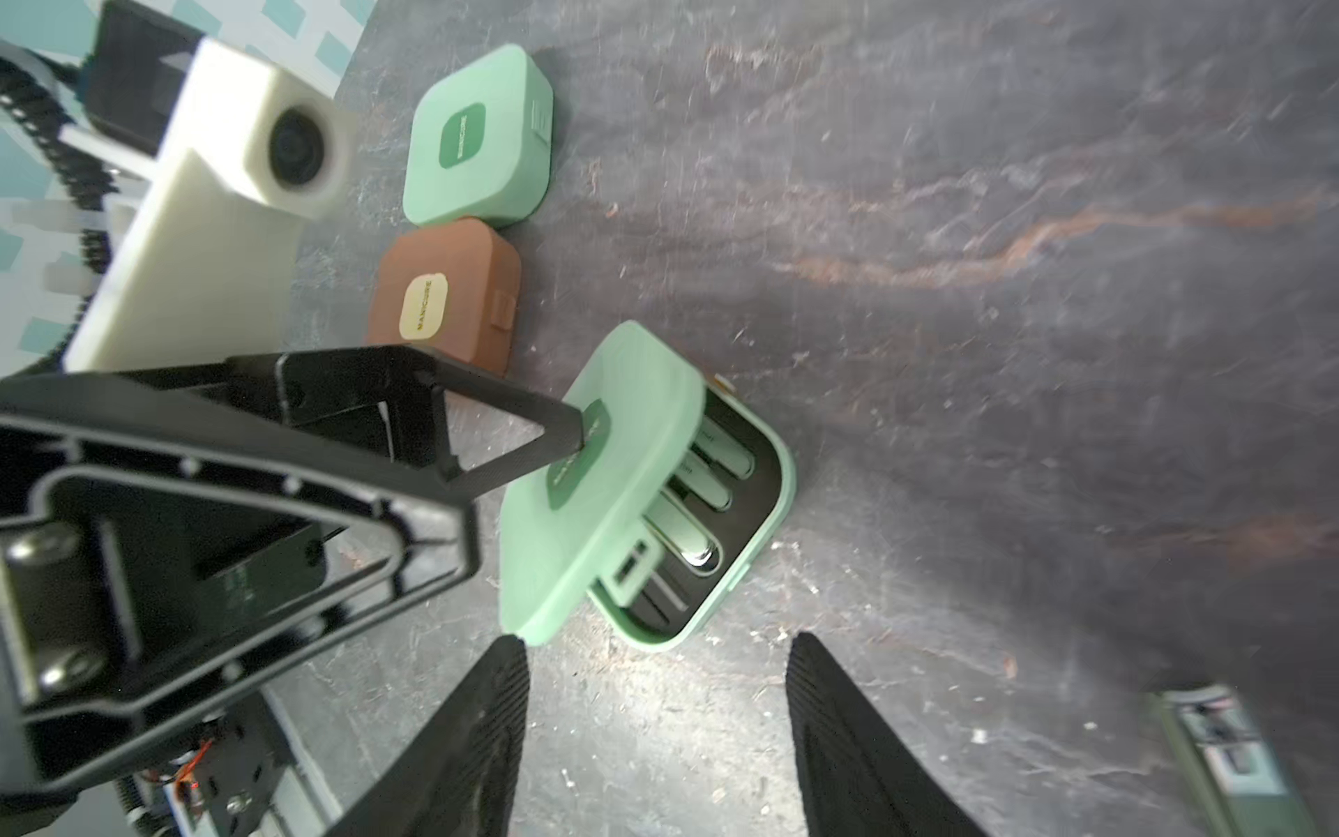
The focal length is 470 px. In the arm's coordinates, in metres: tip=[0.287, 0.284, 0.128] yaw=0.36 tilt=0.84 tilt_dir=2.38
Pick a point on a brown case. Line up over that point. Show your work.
Brown case: pixel (445, 290)
Where the gripper would land: (782, 610)
Offset right in the picture ~ -0.187 m
Offset up in the picture ~ 0.164 m
Picture right, in the arm's axes = (cos(yaw), sin(yaw)) = (cos(0.36), sin(0.36)) = (0.936, 0.352)
Picture up, in the arm's axes = (-sin(yaw), cos(yaw)) = (-0.352, 0.936)
Move = offset right * picture right + offset up * picture up = -0.187 * (0.936, 0.352) + 0.164 * (-0.352, 0.936) = (-0.233, 0.088) m
Goal = tip + move = (0.287, 0.284) + (-0.233, 0.088) = (0.054, 0.372) m
Length of the move = sqrt((-0.233)**2 + 0.088**2) = 0.249 m
Lined up already (within 0.02 m)? 0.249 >= 0.02, so no
